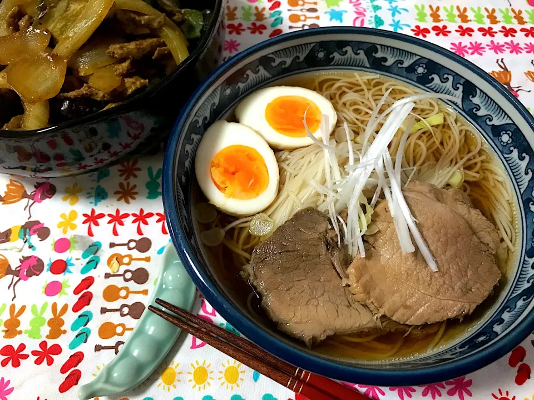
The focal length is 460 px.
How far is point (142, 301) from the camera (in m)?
0.24
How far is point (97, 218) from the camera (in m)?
0.26
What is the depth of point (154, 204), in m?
0.26
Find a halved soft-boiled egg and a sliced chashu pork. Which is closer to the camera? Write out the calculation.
Halved soft-boiled egg: at (286, 115), depth ≈ 26.9 cm
Sliced chashu pork: at (411, 271), depth ≈ 22.8 cm
Comparison: 22.8 < 26.9
Closer: sliced chashu pork
